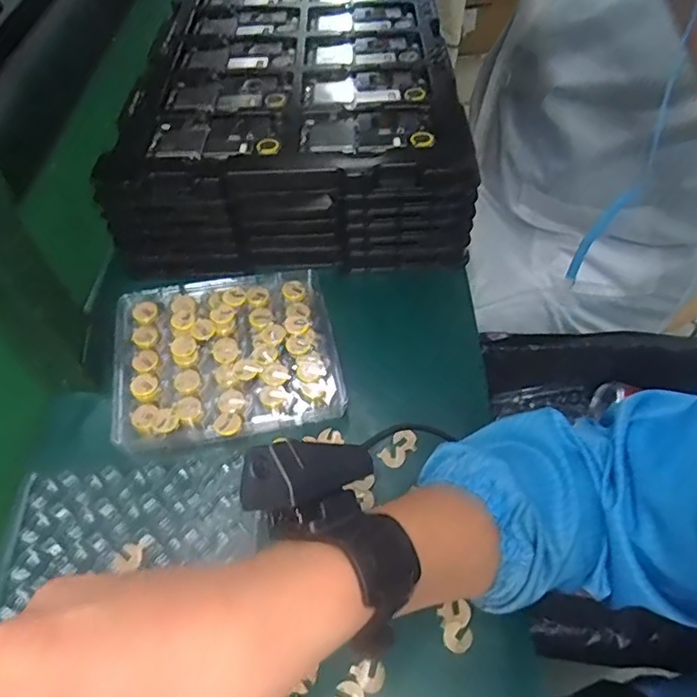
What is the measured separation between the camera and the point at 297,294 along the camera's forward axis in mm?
483

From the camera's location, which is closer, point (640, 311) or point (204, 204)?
point (204, 204)

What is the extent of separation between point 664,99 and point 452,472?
0.449m

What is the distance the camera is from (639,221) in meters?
0.643

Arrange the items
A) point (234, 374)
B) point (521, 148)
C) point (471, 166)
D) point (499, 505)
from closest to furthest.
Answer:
1. point (499, 505)
2. point (234, 374)
3. point (471, 166)
4. point (521, 148)

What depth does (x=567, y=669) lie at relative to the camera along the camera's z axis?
0.477 meters

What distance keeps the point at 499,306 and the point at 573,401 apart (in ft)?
0.470

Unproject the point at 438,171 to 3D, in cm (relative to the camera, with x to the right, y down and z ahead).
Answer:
(7.6, -14.8, 46.7)

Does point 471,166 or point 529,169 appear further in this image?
point 529,169

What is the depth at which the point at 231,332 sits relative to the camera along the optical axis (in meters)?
0.458

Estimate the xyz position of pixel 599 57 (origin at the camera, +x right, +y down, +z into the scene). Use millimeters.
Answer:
(245, -284, 542)

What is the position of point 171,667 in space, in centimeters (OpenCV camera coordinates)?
(-6.2, 11.2, 19.5)

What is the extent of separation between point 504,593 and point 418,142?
0.377 m

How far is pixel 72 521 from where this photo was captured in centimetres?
39.0

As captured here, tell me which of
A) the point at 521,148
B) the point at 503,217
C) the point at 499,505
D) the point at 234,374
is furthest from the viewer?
the point at 503,217

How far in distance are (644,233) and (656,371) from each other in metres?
0.162

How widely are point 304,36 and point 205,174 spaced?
28.4cm

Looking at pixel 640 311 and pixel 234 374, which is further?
pixel 640 311

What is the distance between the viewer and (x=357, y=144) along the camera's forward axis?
1.659 ft

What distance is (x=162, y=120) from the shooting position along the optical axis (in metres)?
0.537

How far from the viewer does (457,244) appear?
0.524 metres

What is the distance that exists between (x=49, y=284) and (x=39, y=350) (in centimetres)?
4.6

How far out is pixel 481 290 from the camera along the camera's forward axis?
27.21 inches
